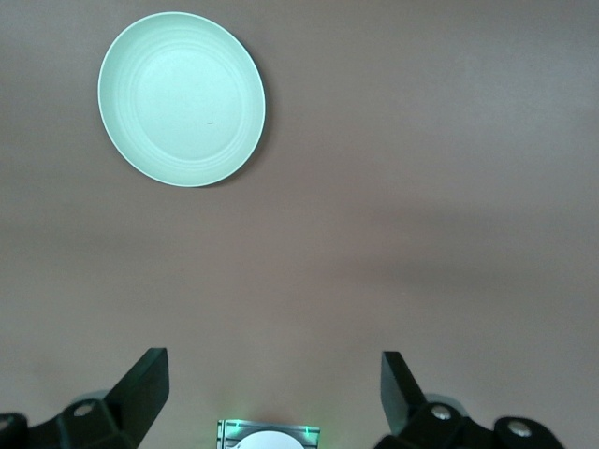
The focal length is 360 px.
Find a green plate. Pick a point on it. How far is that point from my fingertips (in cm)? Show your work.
Where the fingertips would meet: pixel (278, 357), depth ≈ 16.4 cm
Green plate: pixel (182, 102), depth ≈ 50.9 cm
Forward = object depth - fingertip depth = 50.9 - 16.4 = 34.5 cm
Right of the fingertips ≈ -15.8 cm
Down from the fingertips ≈ -23.4 cm
Total distance = √(forward² + right² + down²) = √(34.5² + (-15.8)² + (-23.4)²) = 44.6 cm
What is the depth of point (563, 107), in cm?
51.0
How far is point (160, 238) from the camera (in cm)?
56.8
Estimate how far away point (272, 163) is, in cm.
53.4
